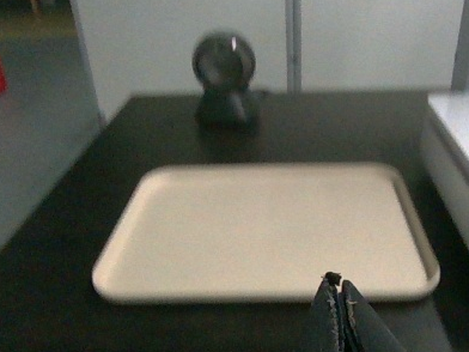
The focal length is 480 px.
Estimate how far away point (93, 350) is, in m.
0.366
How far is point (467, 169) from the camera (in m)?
0.429
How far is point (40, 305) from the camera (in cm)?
40.7
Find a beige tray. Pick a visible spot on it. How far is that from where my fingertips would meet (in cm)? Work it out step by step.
Where the fingertips would meet: at (333, 305), depth ≈ 10.0 cm
Beige tray: at (203, 232), depth ≈ 49.3 cm
Forward = object depth - fingertip depth = 49.3 - 10.0 = 39.3 cm
Right of the fingertips ≈ -9.9 cm
Down from the fingertips ≈ 1.5 cm
Total distance = √(forward² + right² + down²) = √(39.3² + (-9.9)² + 1.5²) = 40.6 cm
